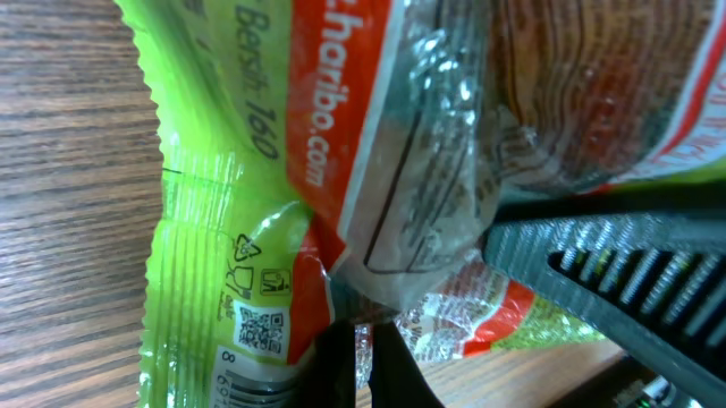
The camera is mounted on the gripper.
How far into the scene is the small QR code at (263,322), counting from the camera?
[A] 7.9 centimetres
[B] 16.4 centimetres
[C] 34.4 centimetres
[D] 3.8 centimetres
[A]
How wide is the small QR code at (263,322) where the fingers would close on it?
1.2 centimetres
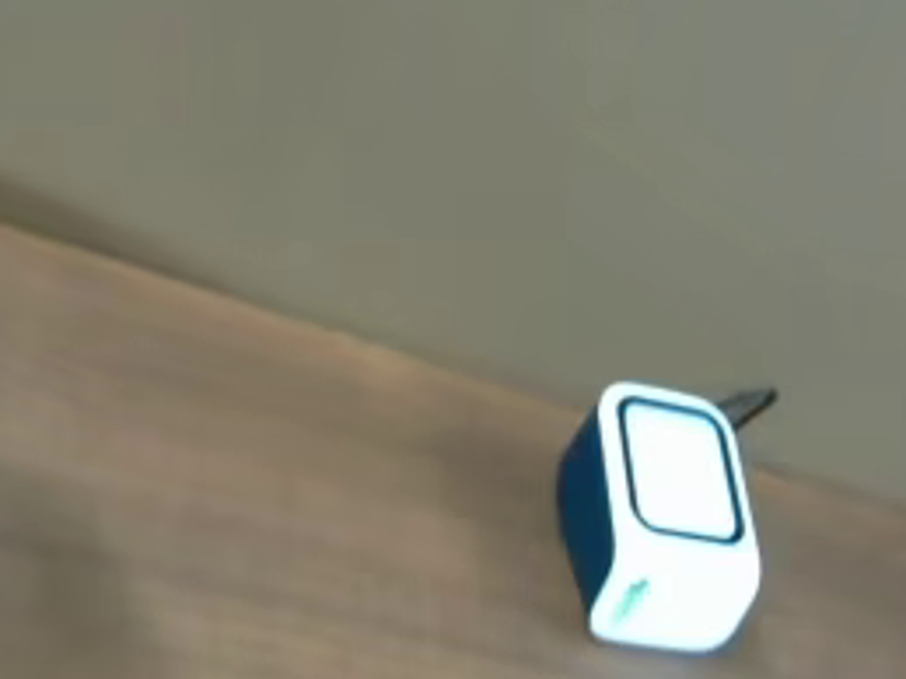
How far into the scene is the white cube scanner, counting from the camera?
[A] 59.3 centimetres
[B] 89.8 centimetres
[A]
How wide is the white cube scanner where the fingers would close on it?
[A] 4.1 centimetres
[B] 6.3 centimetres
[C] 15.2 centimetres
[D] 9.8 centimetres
[D]
